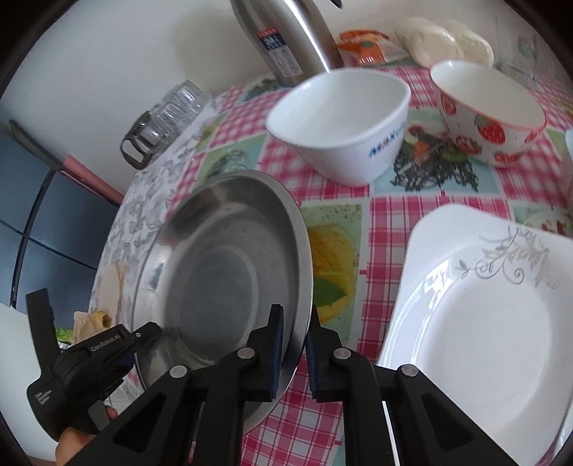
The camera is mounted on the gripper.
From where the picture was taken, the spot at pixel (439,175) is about 14.3 cm away.
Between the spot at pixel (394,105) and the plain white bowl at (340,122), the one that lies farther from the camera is the plain white bowl at (340,122).
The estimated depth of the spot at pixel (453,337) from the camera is 9.9 cm.
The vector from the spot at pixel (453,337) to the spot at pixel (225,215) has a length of 21.8 cm.
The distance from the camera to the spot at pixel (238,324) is 17.0 cm.
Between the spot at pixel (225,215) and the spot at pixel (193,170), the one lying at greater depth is the spot at pixel (193,170).
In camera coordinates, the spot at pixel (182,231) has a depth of 22.8 cm.
